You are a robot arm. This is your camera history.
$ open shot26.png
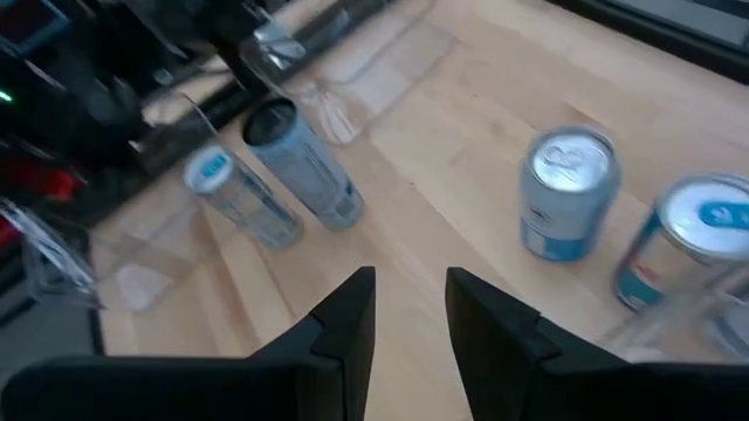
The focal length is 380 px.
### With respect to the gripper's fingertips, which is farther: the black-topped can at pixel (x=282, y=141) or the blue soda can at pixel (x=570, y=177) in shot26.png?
black-topped can

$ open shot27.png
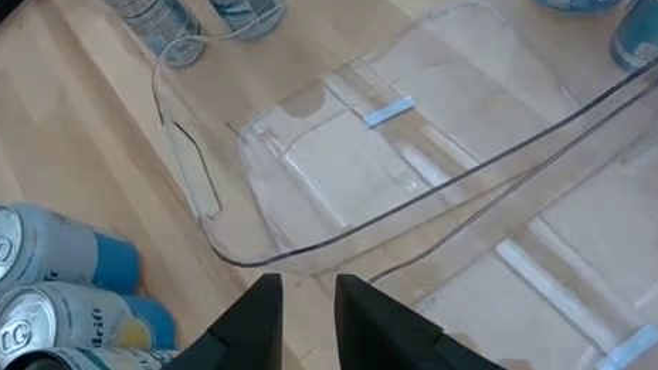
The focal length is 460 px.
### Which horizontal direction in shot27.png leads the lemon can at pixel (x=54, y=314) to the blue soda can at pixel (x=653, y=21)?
right

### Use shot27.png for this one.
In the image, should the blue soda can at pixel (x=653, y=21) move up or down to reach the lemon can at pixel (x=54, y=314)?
down

